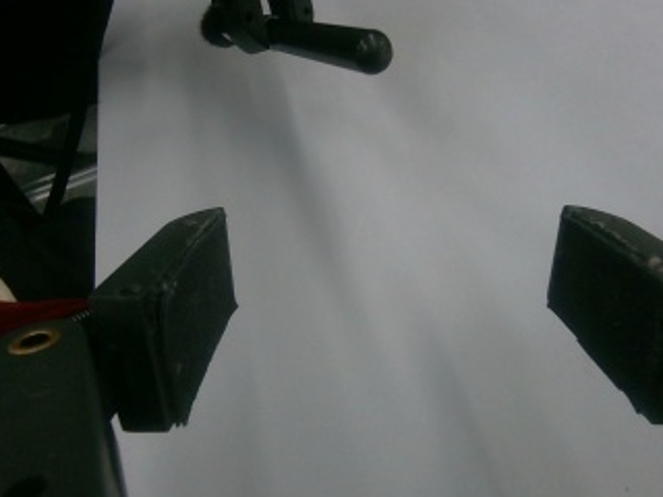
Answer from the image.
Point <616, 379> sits 0.08 m from the camera.
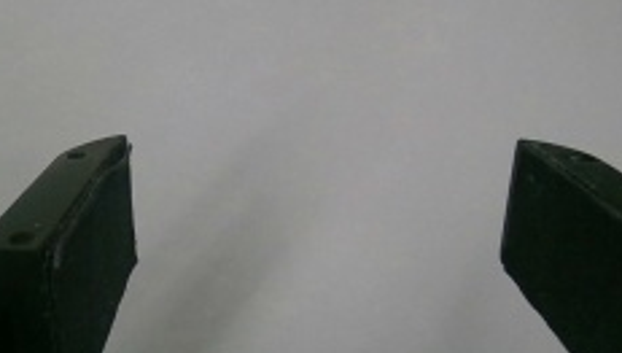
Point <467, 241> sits 0.18 m from the camera.
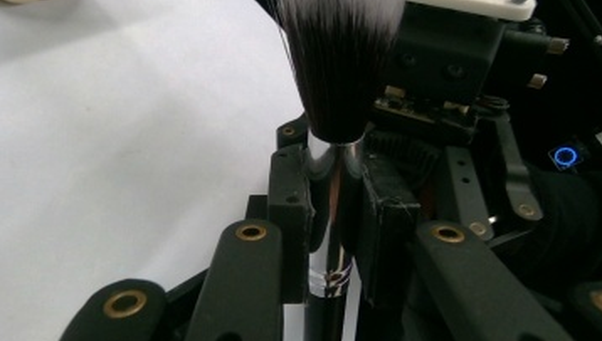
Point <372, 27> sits 0.07 m from the camera.
